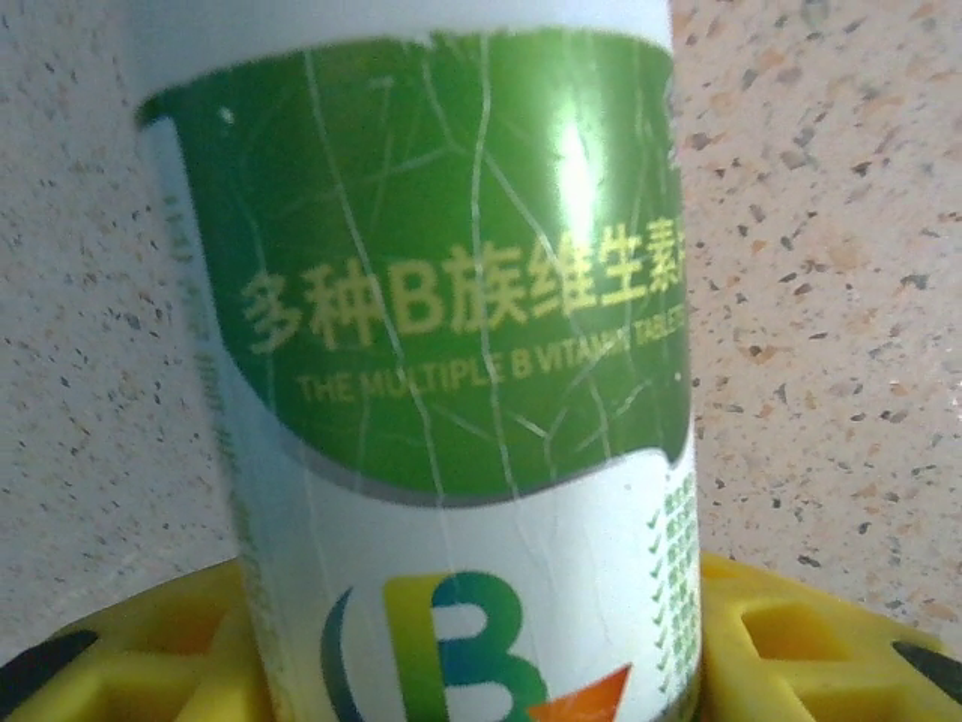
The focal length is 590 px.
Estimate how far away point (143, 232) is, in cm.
13.5
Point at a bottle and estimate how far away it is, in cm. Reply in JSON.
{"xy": [423, 196], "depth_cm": 3.9}
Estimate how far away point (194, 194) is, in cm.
4.1
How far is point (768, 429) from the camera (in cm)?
10.9
